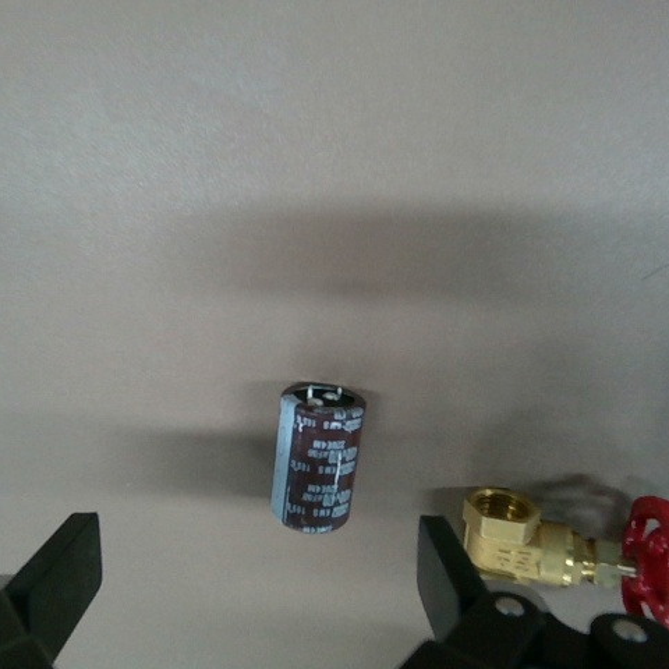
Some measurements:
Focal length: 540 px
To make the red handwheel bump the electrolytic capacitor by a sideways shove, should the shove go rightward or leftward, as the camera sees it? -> leftward
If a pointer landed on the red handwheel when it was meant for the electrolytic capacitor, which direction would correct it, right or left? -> left
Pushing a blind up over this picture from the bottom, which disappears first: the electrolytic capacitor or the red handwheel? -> the red handwheel
